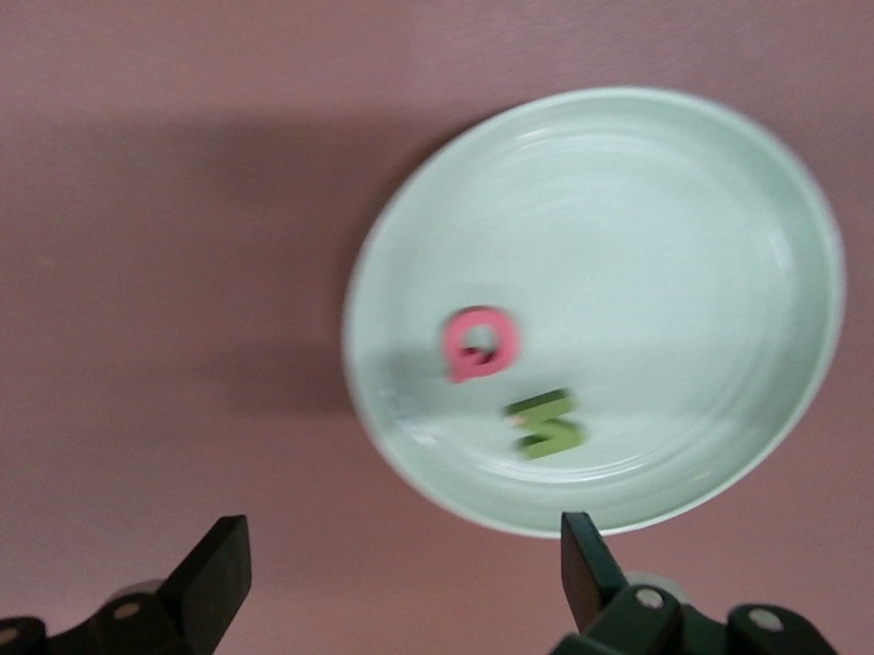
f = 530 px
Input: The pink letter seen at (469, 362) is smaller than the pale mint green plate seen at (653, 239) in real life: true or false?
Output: true
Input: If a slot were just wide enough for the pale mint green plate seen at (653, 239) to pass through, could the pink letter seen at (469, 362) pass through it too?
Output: yes
